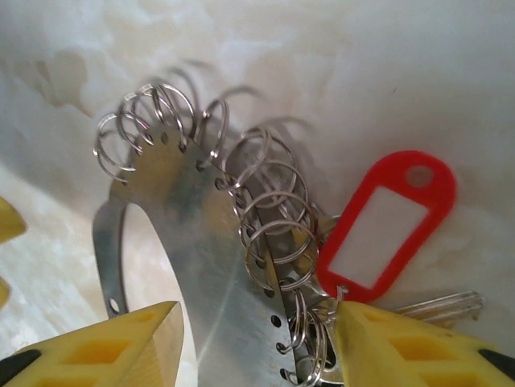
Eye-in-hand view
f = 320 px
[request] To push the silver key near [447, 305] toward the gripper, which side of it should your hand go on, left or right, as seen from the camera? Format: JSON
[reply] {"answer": "right"}
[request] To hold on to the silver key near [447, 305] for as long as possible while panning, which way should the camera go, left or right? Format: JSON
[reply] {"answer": "right"}
